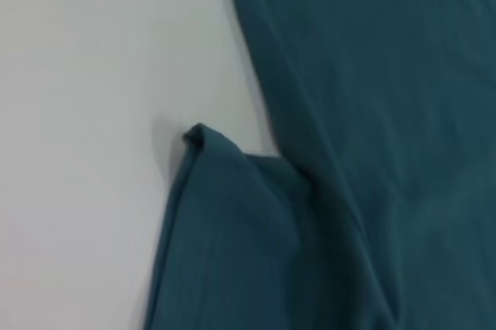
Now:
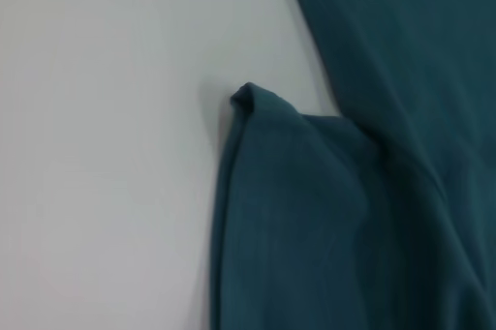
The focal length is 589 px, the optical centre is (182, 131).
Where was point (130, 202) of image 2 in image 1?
[85, 231]
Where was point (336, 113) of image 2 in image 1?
[276, 152]
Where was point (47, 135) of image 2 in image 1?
[12, 167]
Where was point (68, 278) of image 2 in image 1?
[25, 299]
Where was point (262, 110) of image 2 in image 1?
[210, 149]
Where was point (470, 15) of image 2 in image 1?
[403, 65]
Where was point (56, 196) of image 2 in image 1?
[18, 224]
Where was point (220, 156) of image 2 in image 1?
[169, 189]
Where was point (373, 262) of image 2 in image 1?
[300, 289]
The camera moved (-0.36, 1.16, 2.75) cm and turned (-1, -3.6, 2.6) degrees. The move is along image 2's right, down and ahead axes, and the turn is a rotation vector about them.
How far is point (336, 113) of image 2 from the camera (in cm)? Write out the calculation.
Match in image 1: (276, 152)
Lens distortion: small
Corrected for the turn = (276, 152) rotated by (1, 3.6, -2.6) degrees = (315, 137)
Shift in y = 137 - 113 = 24 px
Pixels from centre = 137 - 131 = 6 px
Depth = (focal length · move down - pixels from centre · move ahead) / shift = (589 · 1.16 - 6 · 2.75) / 24 = (683.24 - 16.5) / 24 = 666.74 / 24 = 27.8 cm
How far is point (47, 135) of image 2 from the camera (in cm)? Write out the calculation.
Match in image 1: (12, 167)
Lens distortion: small
Corrected for the turn = (12, 167) rotated by (1, 3.6, -2.6) degrees = (53, 163)
Shift in y = 163 - 135 = 28 px
Pixels from centre = 163 - 131 = 32 px
Depth = (focal length · move down - pixels from centre · move ahead) / shift = (589 · 1.16 - 32 · 2.75) / 28 = (683.24 - 88) / 28 = 595.24 / 28 = 21.3 cm
